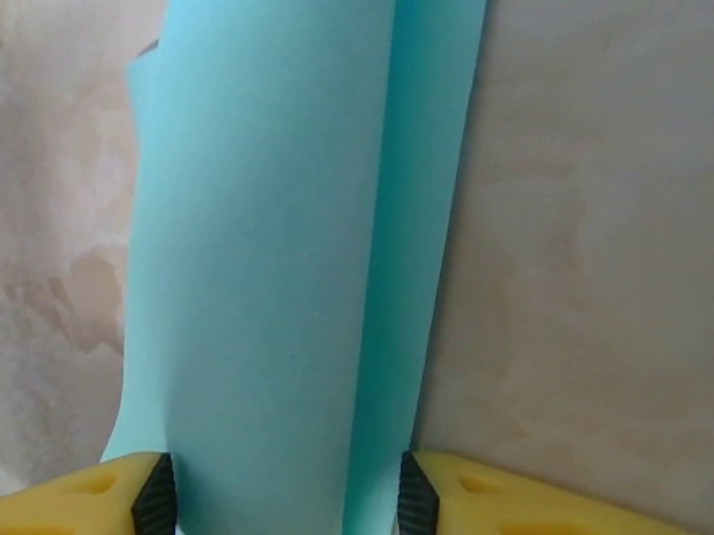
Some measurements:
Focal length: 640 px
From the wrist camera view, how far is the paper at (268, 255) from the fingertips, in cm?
Around 3.6 cm to the paper at (268, 255).
